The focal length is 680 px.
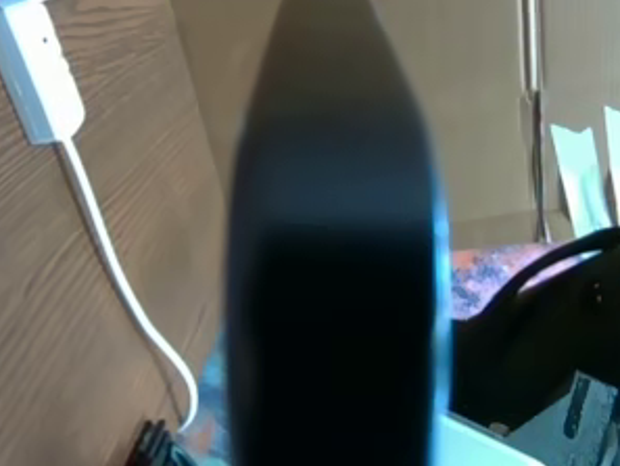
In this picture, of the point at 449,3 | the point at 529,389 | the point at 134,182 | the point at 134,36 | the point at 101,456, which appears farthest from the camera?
the point at 449,3

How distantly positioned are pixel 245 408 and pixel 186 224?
0.784 m

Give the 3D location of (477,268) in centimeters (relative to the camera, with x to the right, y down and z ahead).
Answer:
(24.2, 5.2, 97.6)

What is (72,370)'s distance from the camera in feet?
1.782

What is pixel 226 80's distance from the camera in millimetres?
903

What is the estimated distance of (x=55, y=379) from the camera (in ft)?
1.706

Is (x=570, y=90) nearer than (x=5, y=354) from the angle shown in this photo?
No

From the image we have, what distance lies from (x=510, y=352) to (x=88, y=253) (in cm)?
44.5

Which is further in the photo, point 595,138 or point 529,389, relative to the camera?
point 595,138

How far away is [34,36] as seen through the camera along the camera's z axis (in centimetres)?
51.4

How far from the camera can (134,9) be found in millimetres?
757

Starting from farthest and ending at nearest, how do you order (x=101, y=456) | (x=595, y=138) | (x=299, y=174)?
(x=595, y=138)
(x=101, y=456)
(x=299, y=174)

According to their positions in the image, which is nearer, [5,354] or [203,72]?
[5,354]

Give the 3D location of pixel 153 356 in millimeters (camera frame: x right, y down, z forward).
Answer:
(-158, 125, 685)

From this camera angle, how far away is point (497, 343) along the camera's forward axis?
0.240 meters

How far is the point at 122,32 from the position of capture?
72.0cm

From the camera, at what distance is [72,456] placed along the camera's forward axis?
52.6 centimetres

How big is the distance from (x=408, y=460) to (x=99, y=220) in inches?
23.06

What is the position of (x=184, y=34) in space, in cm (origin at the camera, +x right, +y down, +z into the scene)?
(-15.8, -25.0, 88.2)

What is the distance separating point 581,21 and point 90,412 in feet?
2.260

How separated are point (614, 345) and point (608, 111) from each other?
73.3cm

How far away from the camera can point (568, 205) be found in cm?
91.9

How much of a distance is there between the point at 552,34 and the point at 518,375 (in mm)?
693
